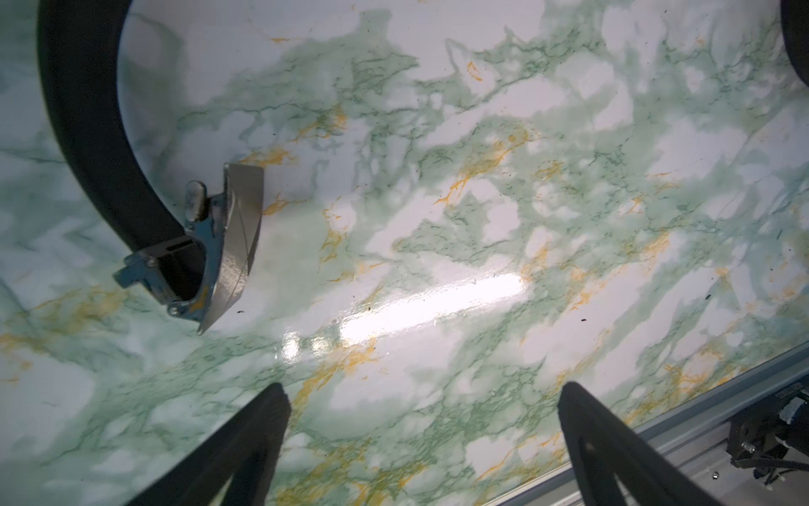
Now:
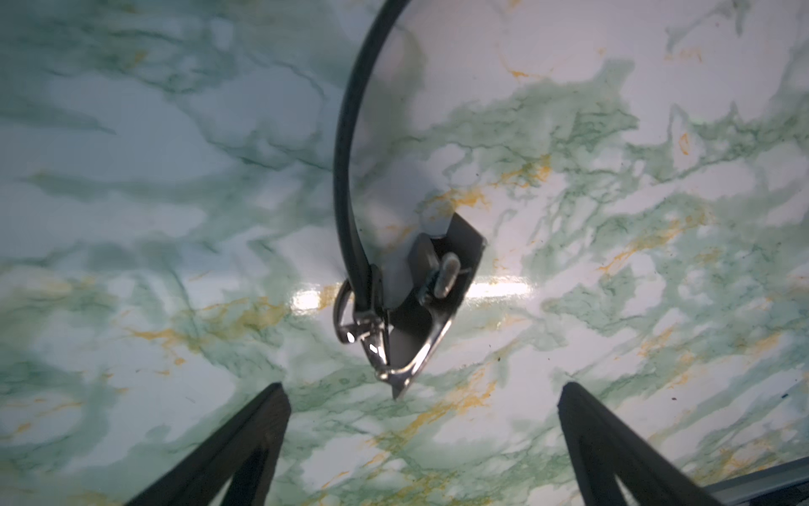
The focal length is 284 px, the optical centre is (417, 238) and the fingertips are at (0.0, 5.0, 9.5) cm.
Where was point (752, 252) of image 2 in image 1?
[596, 159]
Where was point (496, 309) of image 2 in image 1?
[345, 259]
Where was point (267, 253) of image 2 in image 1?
[86, 242]
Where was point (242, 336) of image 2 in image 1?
[85, 329]
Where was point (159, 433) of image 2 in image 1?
[25, 445]
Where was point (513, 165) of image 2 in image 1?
[307, 119]
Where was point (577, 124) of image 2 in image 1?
[357, 72]
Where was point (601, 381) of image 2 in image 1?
[493, 315]
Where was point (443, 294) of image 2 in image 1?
[194, 217]
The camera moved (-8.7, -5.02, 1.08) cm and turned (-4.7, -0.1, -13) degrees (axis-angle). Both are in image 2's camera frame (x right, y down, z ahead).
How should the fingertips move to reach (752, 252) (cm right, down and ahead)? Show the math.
Same point in image 1: (596, 159)
Lens distortion: small
Corrected for the turn = (596, 159) rotated by (4.7, 0.1, 13) degrees = (617, 177)
Disparity in x = 617 - 752 = -135 px
Pixels from centre = 617 - 417 = 200 px
Depth = (focal length * move right - pixels from centre * move ahead) / disparity = (284 * (-8.7) - 200 * 1.08) / (-135) = (-2470.8 - 216) / (-135) = -2686.8 / (-135) = 19.9 cm
Right of the camera = (x - centre x) * depth / focal length = (752 - 417) * 19.9 / 284 = 23.5 cm
Down from the camera = (y - centre y) * depth / focal length = (252 - 238) * 19.9 / 284 = 1.0 cm
Offset = (right, down, depth) - fingertips = (23.5, 1.0, 19.9) - (0.0, 5.0, 9.5) = (23.5, -4.0, 10.4) cm
Between the fingers? no
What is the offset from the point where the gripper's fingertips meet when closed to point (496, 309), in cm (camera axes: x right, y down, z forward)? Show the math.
Same point in image 1: (345, 259)
Lens distortion: small
Corrected for the turn = (345, 259) rotated by (4.7, 0.1, 13) degrees = (345, 219)
Disparity in x = 345 - 496 = -151 px
Pixels from centre = 345 - 417 = -72 px
Depth = (focal length * move right - pixels from centre * move ahead) / disparity = (284 * (-8.7) - (-72) * 1.08) / (-151) = (-2470.8 - (-77.76)) / (-151) = -2393.04 / (-151) = 15.8 cm
Right of the camera ~ 4.4 cm
Down from the camera ~ 3.7 cm
Offset = (right, down, depth) - fingertips = (4.4, 3.7, 15.8) - (0.0, 5.0, 9.5) = (4.4, -1.3, 6.3) cm
Between the fingers? no
